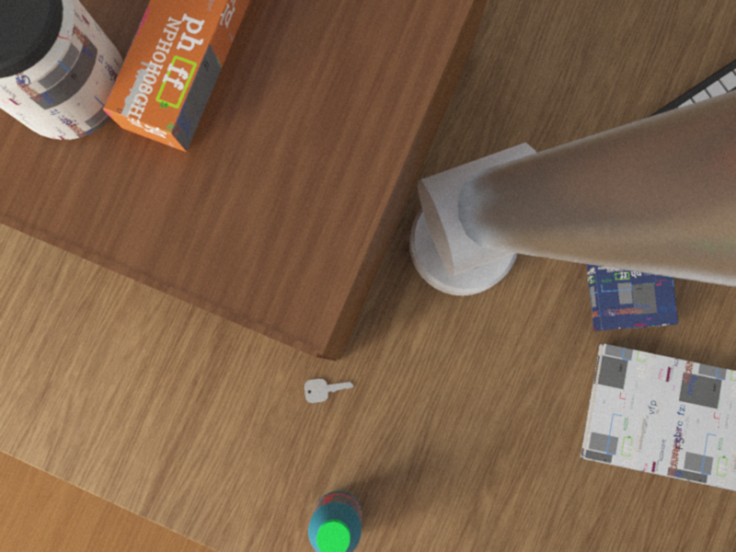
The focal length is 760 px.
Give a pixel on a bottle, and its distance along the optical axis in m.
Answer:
[336, 523], 0.684 m

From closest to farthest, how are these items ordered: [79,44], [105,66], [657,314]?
[79,44], [105,66], [657,314]

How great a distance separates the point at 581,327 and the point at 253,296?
1.446 ft

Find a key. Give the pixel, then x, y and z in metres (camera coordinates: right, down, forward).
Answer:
(322, 389), at (-0.049, 0.121, 0.806)

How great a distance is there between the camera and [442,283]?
31.00 inches

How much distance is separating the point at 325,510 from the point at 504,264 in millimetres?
306

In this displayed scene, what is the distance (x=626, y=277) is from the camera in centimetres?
79.5

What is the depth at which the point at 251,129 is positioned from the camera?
1.695 ft

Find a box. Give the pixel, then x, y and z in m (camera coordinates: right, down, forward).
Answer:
(630, 299), at (0.275, 0.025, 0.792)

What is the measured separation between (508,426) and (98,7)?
1.827 feet

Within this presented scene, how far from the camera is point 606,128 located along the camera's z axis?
33.18 inches

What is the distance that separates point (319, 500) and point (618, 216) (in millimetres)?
587

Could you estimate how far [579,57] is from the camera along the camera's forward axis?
0.853 metres

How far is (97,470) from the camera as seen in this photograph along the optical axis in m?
0.799

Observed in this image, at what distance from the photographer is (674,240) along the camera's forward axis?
24.8cm

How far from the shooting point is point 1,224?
2.726 feet

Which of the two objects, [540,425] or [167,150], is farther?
[540,425]

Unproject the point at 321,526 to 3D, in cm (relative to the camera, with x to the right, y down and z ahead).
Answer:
(-4.2, 22.7, 68.6)

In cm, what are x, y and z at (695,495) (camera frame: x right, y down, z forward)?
(34.5, 23.1, 79.5)

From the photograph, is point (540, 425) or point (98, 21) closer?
point (98, 21)
